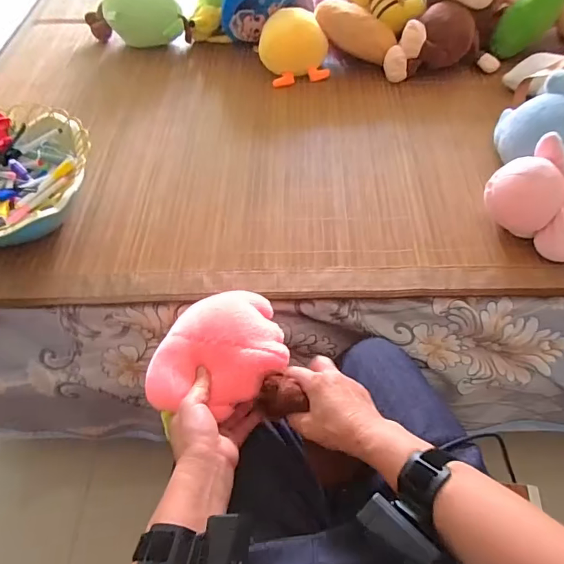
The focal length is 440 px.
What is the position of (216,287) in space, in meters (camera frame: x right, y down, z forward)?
(-0.096, 0.011, 0.666)

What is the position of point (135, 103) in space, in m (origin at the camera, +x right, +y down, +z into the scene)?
(-0.312, -0.379, 0.996)

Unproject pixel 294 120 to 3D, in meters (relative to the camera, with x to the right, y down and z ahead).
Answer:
(0.028, -0.326, 0.928)

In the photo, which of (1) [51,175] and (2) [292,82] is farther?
(2) [292,82]

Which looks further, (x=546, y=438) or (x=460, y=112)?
(x=546, y=438)

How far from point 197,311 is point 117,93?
696mm

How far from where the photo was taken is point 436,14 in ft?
3.194

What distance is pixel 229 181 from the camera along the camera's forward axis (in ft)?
2.664

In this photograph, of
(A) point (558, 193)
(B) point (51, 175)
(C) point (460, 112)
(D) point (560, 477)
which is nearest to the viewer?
(A) point (558, 193)

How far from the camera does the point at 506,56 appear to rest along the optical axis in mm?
1044

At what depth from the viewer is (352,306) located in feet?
2.175

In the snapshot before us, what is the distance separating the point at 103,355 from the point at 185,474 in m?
0.365

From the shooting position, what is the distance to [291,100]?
981mm

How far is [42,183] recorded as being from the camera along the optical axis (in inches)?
28.43

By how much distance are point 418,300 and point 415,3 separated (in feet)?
2.490

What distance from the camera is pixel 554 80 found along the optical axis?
0.708 m

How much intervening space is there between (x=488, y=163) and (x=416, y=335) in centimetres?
37.6

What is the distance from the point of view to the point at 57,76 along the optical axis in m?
1.067

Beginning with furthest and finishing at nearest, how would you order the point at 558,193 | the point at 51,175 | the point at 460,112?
the point at 460,112 > the point at 51,175 > the point at 558,193

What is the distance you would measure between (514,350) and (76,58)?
3.753 ft

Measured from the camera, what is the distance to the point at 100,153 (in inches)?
34.88

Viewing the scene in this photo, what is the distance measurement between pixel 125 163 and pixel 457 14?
762mm

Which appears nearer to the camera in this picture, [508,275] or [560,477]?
[508,275]
